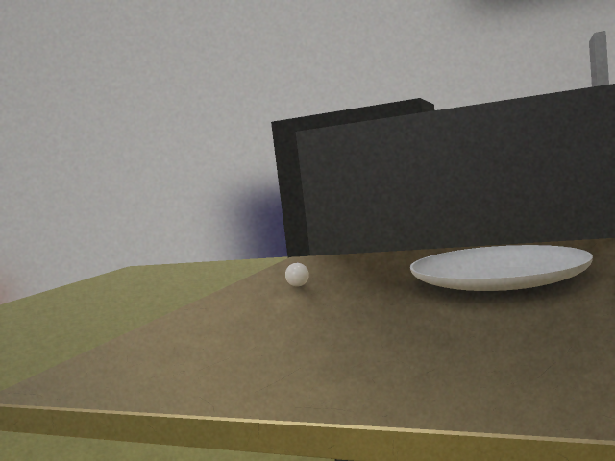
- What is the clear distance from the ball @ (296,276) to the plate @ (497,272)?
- 7.5 inches
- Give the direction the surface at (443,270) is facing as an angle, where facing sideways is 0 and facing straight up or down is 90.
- 71 deg
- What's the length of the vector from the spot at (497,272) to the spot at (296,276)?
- 13.3 inches
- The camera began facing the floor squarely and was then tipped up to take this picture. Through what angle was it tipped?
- 84 deg
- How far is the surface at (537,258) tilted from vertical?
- 66 deg
